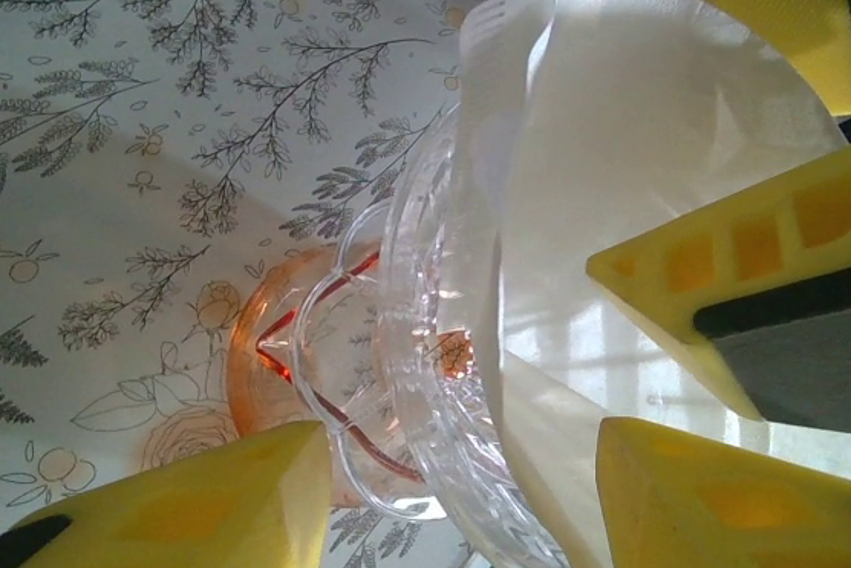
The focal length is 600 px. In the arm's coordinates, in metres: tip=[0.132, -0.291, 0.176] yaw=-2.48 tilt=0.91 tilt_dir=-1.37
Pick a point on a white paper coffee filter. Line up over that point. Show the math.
White paper coffee filter: pixel (648, 166)
Going straight down, the gripper lands at: (255, 440)
Error right in the image ≈ 0.038 m
Error up in the image ≈ 0.053 m
Image right, in the arm's axes = (cos(yaw), sin(yaw)) = (cos(-2.48), sin(-2.48)) = (-0.789, -0.614)
Image up, in the arm's axes = (-sin(yaw), cos(yaw)) = (0.614, -0.789)
Move = error right × image right + error up × image up = 0.038 × (-0.789, -0.614) + 0.053 × (0.614, -0.789) = (0.003, -0.065) m
New position = tip + move = (0.132, -0.291) + (0.003, -0.065) = (0.135, -0.356) m
Length of the move = √(0.003² + (-0.065)²) = 0.065 m
Lined up already (within 0.02 m)? 0.065 ≥ 0.02, so no
